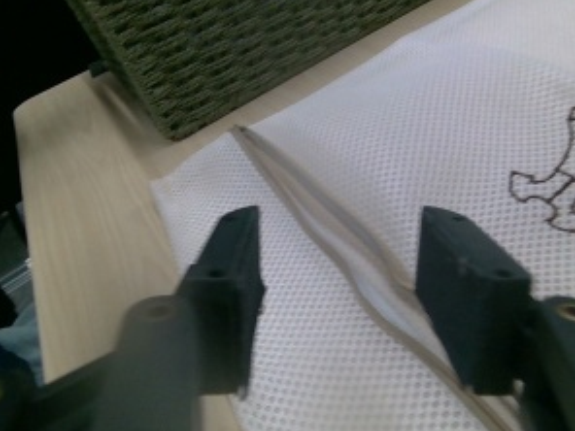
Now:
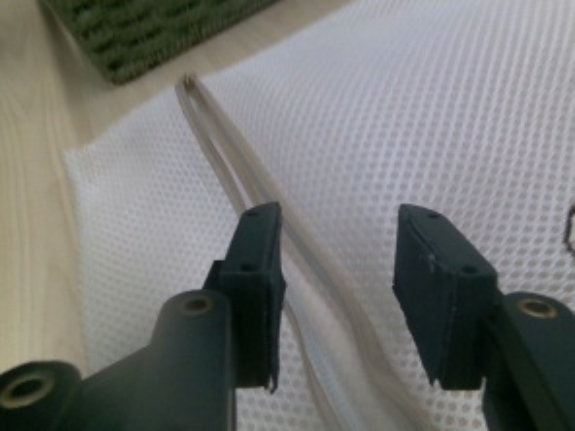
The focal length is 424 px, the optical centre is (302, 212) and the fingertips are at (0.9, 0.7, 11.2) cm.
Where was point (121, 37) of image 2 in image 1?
[181, 105]
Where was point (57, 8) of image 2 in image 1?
[140, 85]
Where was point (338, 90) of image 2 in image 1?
[349, 123]
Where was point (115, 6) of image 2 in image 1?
[180, 83]
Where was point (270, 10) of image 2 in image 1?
[288, 83]
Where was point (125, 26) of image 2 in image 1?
[185, 97]
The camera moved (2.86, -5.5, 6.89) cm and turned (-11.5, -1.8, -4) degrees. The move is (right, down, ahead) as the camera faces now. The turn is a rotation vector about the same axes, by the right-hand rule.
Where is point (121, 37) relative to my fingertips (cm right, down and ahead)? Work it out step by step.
Match in image 1: (181, 105)
Lens distortion: small
With the camera's turn undone = (181, 105) rotated by (11.5, 1.8, 4) degrees = (198, 1)
Parallax in x = 198 - 121 = 77 px
Pixels from centre = 198 - 302 = -104 px
Depth = (focal length * move right - pixels from centre * move ahead) / parallax = (424 * 2.86 - (-104) * 6.89) / 77 = (1212.64 - (-716.56)) / 77 = 1929.2 / 77 = 25.1 cm
Right of the camera ~ -10.8 cm
Down from the camera ~ -10.5 cm
From the fingertips = (right, down, depth) - fingertips = (-10.8, -10.5, 25.1) - (0.9, 0.7, 11.2) = (-11.7, -11.2, 13.9) cm
Would the fingertips close on that exact spot? no
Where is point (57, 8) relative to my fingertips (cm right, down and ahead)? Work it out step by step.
Match in image 1: (140, 85)
Lens distortion: small
With the camera's turn undone = (140, 85) rotated by (11.5, 1.8, 4) degrees = (155, -25)
Parallax in x = 155 - 57 = 98 px
Pixels from centre = 155 - 302 = -147 px
Depth = (focal length * move right - pixels from centre * move ahead) / parallax = (424 * 2.86 - (-147) * 6.89) / 98 = (1212.64 - (-1012.83)) / 98 = 2225.47 / 98 = 22.7 cm
Right of the camera ~ -13.3 cm
Down from the camera ~ -11.1 cm
From the fingertips = (right, down, depth) - fingertips = (-13.3, -11.1, 22.7) - (0.9, 0.7, 11.2) = (-14.2, -11.8, 11.5) cm
Would the fingertips close on that exact spot? no
